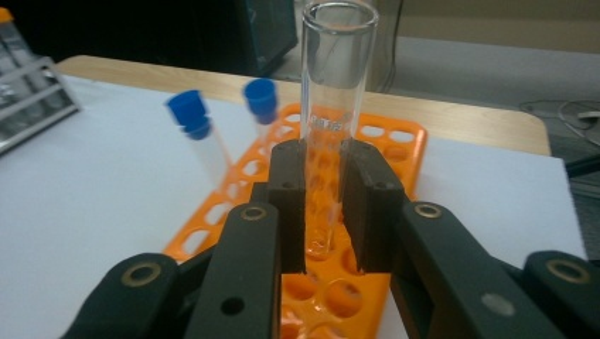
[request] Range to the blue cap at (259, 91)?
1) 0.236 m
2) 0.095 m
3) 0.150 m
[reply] 3)
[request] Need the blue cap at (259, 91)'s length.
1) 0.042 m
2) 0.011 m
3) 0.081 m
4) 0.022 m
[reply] 4)
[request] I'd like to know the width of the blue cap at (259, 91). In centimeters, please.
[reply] 1.4 cm
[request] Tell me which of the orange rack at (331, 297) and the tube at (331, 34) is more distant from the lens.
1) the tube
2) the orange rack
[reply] 2)
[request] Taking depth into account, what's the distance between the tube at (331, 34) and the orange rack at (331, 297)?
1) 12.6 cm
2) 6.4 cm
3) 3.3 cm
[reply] 1)
